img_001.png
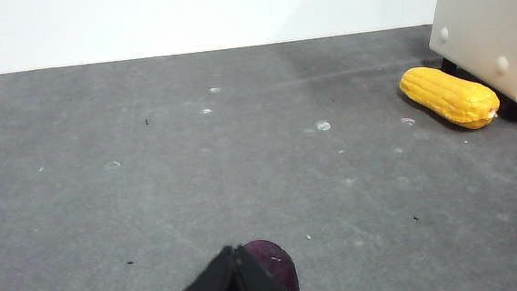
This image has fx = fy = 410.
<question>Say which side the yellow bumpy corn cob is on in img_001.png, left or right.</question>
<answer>Right</answer>
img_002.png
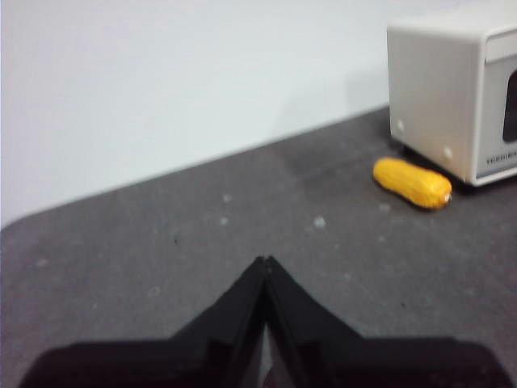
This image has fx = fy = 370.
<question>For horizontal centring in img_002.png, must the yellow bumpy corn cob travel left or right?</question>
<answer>Left</answer>
